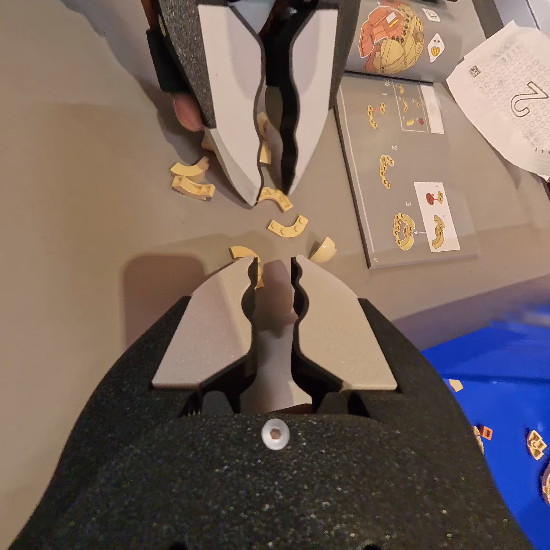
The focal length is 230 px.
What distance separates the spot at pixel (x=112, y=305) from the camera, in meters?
0.137
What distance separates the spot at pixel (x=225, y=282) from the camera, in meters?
0.103
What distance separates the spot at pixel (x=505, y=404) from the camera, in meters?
0.194
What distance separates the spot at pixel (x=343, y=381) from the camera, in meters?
0.064
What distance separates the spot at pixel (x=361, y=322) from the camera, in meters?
0.083
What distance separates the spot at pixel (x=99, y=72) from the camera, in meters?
0.159
